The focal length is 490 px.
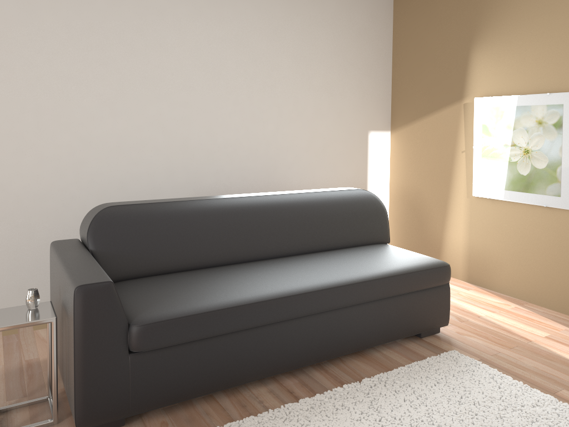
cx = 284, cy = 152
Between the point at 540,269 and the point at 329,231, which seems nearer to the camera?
the point at 329,231

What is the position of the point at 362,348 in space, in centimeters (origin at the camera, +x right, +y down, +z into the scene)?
(44, 109, 273)

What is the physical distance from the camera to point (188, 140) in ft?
12.6

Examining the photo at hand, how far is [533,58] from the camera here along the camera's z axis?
11.9ft

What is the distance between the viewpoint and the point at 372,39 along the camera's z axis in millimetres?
4757

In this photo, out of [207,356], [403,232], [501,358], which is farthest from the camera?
[403,232]

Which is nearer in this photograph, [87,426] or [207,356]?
[87,426]

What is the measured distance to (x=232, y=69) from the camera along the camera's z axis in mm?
4006

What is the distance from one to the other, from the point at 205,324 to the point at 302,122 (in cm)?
247

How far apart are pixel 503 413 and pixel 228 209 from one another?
1767 millimetres

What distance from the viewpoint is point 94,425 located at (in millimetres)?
2003

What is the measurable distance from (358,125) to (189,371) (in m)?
3.03

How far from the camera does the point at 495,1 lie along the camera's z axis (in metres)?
3.89

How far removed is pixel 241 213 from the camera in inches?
120

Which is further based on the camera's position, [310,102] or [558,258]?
[310,102]

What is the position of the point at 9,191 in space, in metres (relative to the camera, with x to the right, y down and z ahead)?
(-1.81, 0.25, 3.22)

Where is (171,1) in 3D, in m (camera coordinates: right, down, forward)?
(-0.86, -1.15, 3.72)

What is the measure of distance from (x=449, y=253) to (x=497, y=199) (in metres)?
0.71

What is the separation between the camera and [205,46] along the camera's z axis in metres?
3.88

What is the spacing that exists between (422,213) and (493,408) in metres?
2.48

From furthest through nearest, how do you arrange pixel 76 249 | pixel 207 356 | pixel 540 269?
1. pixel 540 269
2. pixel 76 249
3. pixel 207 356

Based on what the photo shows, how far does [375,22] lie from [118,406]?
3915 mm

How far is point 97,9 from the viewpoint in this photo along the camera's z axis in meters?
3.45
